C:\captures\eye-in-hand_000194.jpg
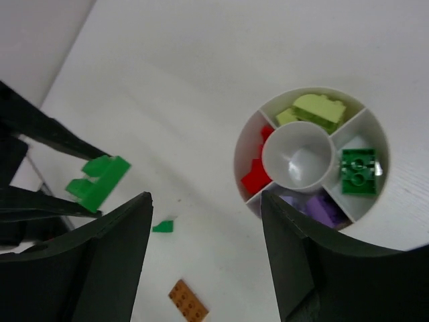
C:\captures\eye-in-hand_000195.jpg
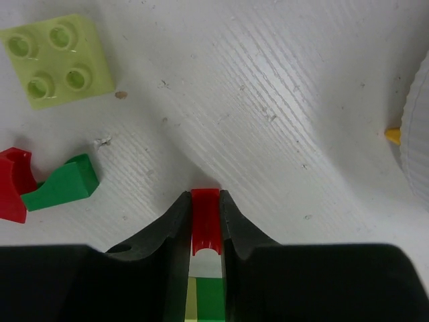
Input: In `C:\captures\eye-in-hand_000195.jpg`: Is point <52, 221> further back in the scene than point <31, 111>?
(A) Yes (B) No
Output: A
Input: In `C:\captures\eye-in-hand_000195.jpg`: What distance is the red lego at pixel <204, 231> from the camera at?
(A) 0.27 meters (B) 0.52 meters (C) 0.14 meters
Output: C
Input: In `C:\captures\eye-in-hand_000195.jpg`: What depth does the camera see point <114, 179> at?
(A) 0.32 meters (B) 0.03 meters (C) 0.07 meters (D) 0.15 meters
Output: D
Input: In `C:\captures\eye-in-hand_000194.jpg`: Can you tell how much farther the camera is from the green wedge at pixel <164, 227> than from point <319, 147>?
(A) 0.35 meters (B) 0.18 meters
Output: B
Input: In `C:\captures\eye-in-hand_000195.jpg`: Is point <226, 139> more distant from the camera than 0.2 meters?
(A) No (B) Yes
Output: A
